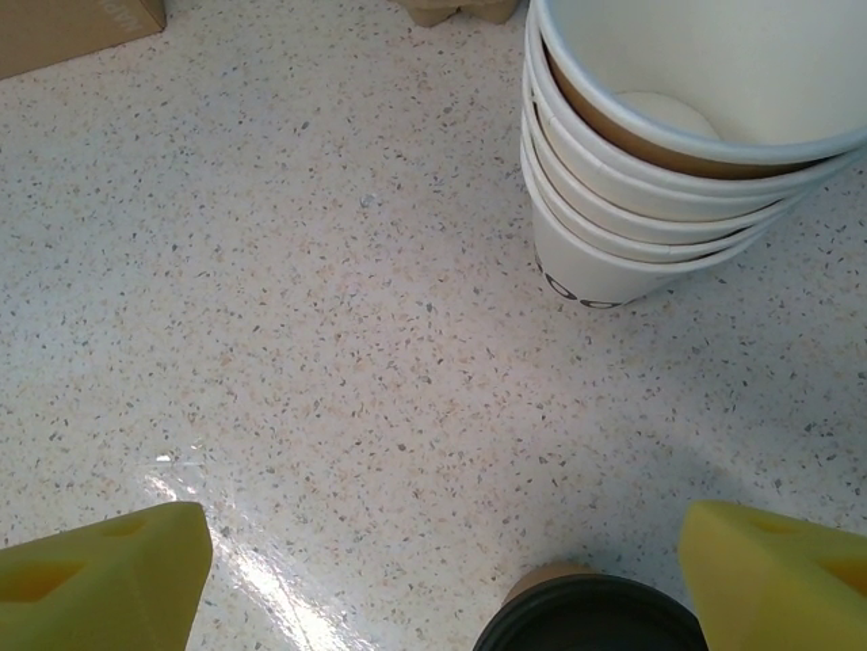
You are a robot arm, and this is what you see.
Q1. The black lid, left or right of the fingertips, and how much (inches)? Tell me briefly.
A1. 1.7 inches to the right.

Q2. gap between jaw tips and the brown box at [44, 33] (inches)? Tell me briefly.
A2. Something like 15.4 inches.

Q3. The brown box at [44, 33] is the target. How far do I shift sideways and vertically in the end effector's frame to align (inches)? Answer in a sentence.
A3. Move 9.4 inches to the left and 3.7 inches up.

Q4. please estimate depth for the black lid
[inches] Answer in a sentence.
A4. It's roughly 6.3 inches from the lens.

